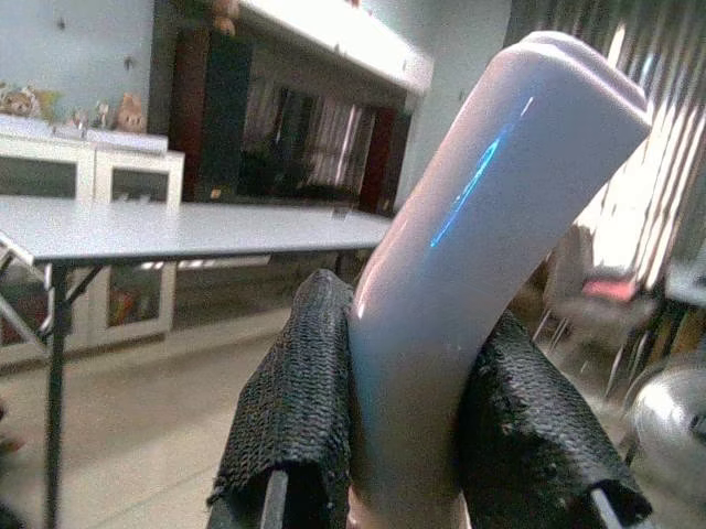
- the surface at (382, 507) depth from viewpoint: 0.08 m.
- greater camera distance (the surface at (62, 279), the surface at (471, 355)): The surface at (62, 279).
- measured depth of the surface at (477, 323): 0.07 m.
- farther from camera (the surface at (65, 511) vs the surface at (414, 222)): The surface at (65, 511).
- Distance (the surface at (523, 109), the surface at (471, 355)): 0.04 m.
- depth at the surface at (523, 109): 0.06 m.
